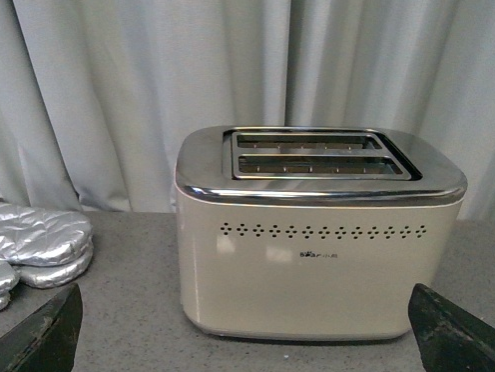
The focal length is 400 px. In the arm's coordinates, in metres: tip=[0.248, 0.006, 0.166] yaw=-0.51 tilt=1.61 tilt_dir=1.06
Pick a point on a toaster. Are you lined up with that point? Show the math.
Toaster: at (311, 229)
Where the gripper would land if it went straight down: below the image
Error right in the image ≈ 0.075 m
Error up in the image ≈ 0.204 m
Image right, in the arm's axes = (cos(yaw), sin(yaw)) = (cos(-0.51), sin(-0.51)) = (0.873, -0.488)
Image up, in the arm's axes = (-sin(yaw), cos(yaw)) = (0.488, 0.873)
Move = error right * image right + error up * image up = 0.075 * (0.873, -0.488) + 0.204 * (0.488, 0.873) = (0.165, 0.141) m
Goal = tip + move = (0.248, 0.006) + (0.165, 0.141) = (0.413, 0.147) m
Distance to move = sqrt(0.165^2 + 0.141^2) = 0.217 m
Lined up (within 0.02 m)? 0.217 >= 0.02, so no
